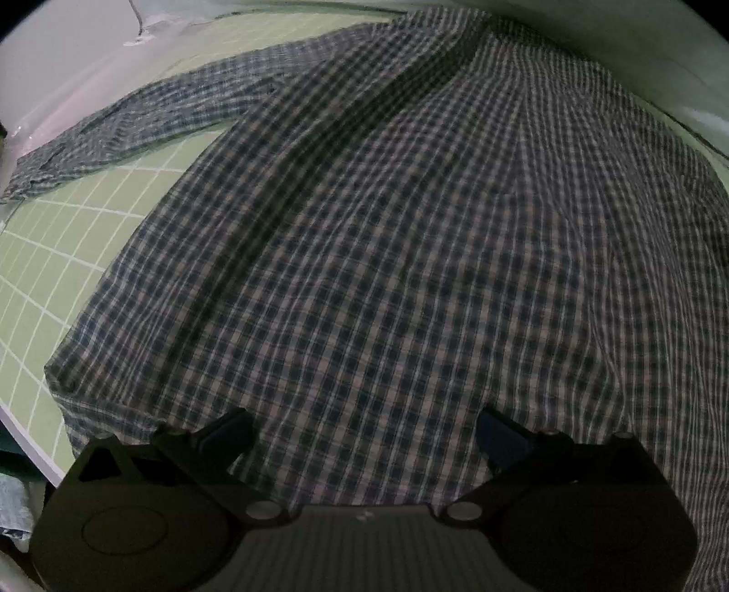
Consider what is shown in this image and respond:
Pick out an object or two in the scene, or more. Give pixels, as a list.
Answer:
- green grid mat (59, 255)

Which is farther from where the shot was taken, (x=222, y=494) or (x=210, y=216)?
(x=210, y=216)

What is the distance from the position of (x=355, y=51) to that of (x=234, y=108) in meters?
0.11

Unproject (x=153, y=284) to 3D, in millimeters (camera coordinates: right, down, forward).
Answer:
(-112, -22, 155)

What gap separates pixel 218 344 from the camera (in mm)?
149

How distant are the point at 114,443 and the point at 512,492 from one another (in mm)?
106

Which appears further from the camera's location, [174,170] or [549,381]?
[174,170]

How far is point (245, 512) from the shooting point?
5.9 cm

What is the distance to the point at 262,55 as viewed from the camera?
0.27 meters

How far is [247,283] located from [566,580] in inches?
6.58

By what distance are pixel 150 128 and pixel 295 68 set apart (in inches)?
5.67

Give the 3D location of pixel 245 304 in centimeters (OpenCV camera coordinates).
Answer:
(-5.7, -1.0, 15.7)

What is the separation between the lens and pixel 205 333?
150 millimetres

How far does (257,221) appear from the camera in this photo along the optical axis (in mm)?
166

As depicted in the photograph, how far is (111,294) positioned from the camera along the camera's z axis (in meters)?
0.15

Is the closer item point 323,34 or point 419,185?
point 419,185

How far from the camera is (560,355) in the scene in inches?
5.59

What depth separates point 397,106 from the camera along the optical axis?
21.0 cm
